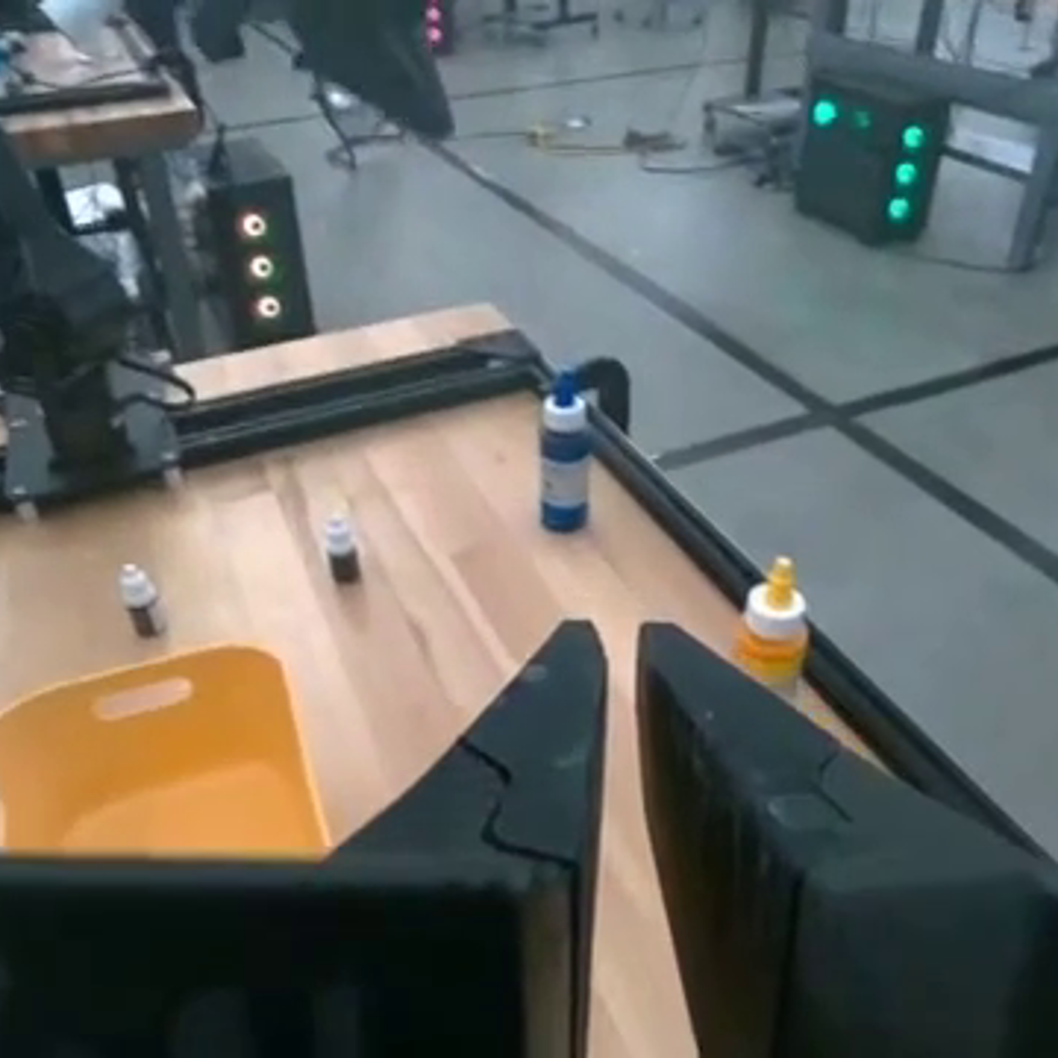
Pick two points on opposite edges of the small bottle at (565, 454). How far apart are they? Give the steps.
Physical size: about 11.1 cm
Edge pixels: (565, 371), (565, 530)
Apparent size = 530 - 371 = 159 px
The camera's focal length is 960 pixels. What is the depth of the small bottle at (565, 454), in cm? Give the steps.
Distance = focal length * physical size / apparent size = 960 * 11.1 / 159 = 67.0 cm
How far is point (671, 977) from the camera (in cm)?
41.4
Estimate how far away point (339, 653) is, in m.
0.588
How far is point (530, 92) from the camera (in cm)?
503.9
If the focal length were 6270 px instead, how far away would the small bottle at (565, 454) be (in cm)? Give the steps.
Distance = focal length * physical size / apparent size = 6270 * 11.1 / 159 = 437.7 cm
